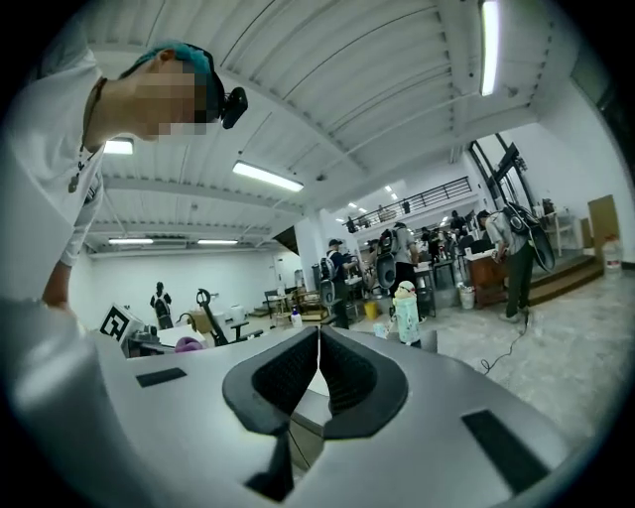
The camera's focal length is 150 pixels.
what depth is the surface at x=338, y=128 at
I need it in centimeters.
168.9 cm
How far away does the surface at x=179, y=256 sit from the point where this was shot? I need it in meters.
3.648 m
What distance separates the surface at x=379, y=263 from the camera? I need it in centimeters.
197.8 cm
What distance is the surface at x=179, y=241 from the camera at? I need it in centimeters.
333.9 cm
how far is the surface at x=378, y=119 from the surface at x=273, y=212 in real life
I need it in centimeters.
312.4 cm
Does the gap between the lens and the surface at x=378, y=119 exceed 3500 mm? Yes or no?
No
